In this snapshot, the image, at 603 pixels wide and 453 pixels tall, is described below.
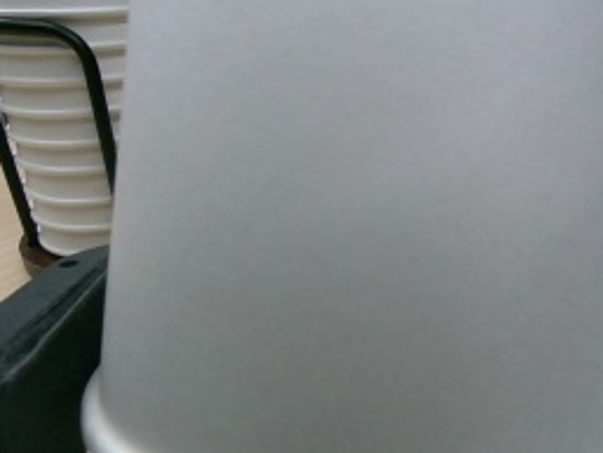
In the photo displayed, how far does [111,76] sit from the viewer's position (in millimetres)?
233

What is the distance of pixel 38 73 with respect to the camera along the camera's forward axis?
230 mm

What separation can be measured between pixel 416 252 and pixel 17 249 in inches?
12.74

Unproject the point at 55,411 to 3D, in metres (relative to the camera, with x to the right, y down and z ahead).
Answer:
(-0.033, 0.025, 0.070)

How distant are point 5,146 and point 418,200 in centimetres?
27.1

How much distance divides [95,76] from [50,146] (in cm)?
4.3

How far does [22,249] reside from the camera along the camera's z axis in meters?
0.287

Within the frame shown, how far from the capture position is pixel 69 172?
0.248 metres

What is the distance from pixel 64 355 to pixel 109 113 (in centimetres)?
18.9

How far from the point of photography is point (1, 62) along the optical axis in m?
0.235

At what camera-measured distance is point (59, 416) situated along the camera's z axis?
0.070m

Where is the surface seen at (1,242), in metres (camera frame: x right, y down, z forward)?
(-0.185, 0.010, 0.325)

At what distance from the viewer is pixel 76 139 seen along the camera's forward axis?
0.794ft

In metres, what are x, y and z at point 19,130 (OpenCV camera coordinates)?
(-0.133, -0.046, 0.250)

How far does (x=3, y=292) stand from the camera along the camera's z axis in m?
0.275

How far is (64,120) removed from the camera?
0.238 metres
